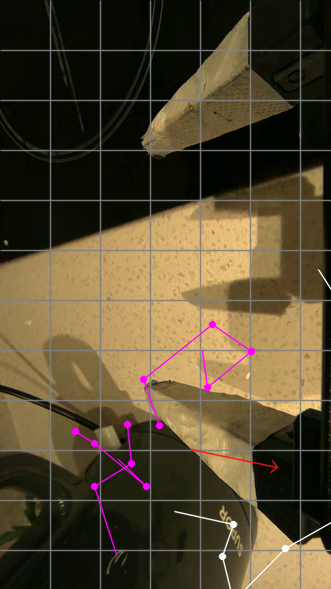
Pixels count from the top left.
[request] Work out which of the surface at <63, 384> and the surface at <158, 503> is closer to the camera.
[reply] The surface at <158, 503>
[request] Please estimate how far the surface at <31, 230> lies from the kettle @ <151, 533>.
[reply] 26.1 cm
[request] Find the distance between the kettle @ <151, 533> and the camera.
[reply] 16.8 cm
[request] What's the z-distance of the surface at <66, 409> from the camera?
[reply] 30.4 cm
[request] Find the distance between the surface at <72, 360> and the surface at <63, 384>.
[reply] 3.5 cm
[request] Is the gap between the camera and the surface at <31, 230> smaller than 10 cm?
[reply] No
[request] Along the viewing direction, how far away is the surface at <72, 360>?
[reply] 30.0 cm
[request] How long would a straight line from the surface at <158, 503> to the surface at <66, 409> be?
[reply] 15.4 cm
